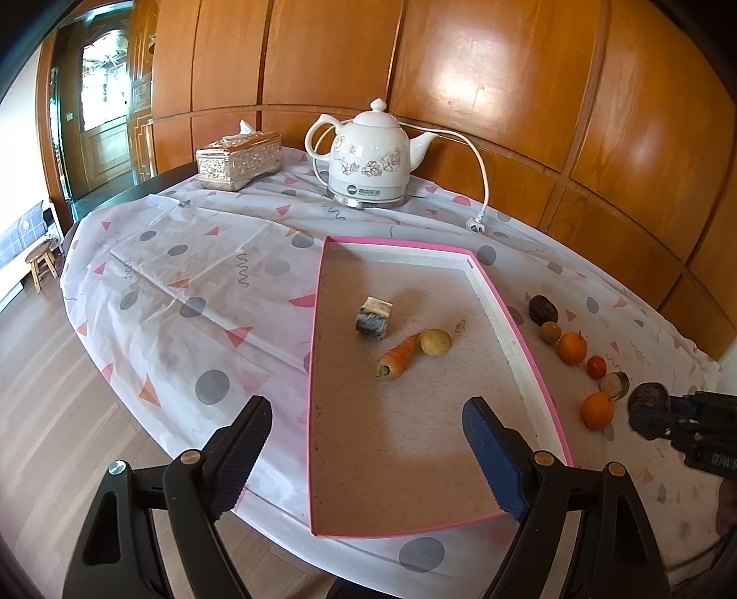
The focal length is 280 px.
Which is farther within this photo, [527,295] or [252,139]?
[252,139]

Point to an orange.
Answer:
(597, 410)

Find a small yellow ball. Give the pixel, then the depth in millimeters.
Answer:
[435, 342], 234 millimeters

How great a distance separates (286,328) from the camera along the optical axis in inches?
9.96

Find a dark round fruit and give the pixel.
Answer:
[650,397]

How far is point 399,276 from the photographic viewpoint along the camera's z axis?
328mm

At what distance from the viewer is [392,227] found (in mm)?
389

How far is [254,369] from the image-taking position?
0.217 meters

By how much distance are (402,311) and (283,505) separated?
0.208m

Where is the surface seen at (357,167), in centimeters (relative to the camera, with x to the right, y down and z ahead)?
(-1.4, -25.5, 41.9)

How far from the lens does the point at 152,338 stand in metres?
0.219

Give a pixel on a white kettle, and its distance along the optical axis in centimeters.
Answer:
(369, 159), 40.9 centimeters

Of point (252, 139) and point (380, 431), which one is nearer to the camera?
point (380, 431)

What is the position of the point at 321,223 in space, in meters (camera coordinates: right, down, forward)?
(-0.065, -0.144, 0.396)

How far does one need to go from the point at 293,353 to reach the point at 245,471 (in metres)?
0.159

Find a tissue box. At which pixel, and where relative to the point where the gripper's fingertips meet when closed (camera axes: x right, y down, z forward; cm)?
(238, 159), offset (-25.3, -35.5, 32.4)

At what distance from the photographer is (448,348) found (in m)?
0.235

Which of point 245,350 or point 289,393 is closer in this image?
point 289,393

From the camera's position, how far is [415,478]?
6.70 inches

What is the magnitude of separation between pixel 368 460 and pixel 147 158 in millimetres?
1625

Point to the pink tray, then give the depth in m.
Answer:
(544, 399), 0.197 m

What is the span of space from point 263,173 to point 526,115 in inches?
22.02

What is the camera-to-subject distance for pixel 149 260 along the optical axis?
12.00 inches
